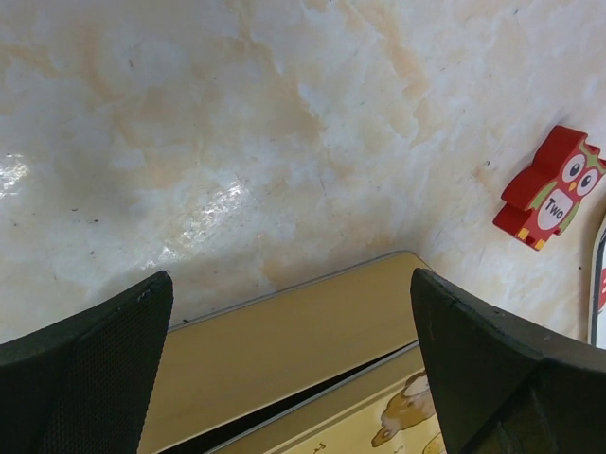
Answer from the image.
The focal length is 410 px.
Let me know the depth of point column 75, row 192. It's roughly 14.8 cm from the lens.
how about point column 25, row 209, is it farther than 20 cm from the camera no
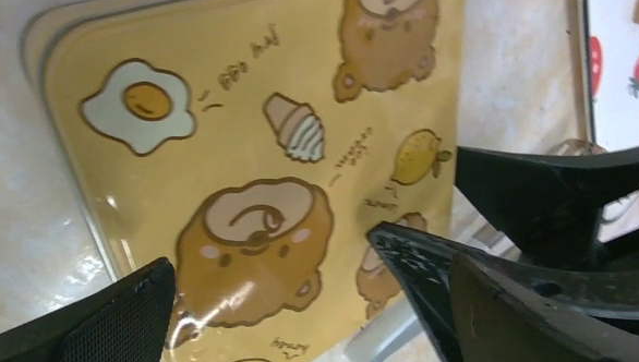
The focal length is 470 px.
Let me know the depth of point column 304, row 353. It's roughly 23.4 cm from the lens.
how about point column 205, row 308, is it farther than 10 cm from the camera yes
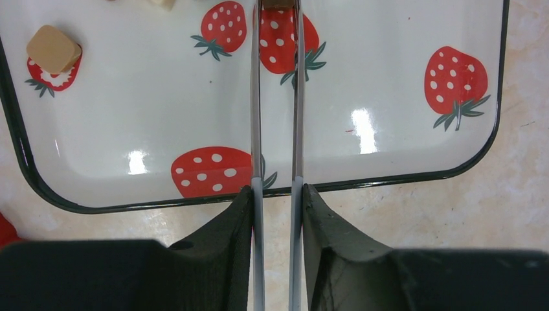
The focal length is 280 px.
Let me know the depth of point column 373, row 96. It's roughly 21.7 cm from the lens.
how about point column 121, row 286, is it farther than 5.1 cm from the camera no
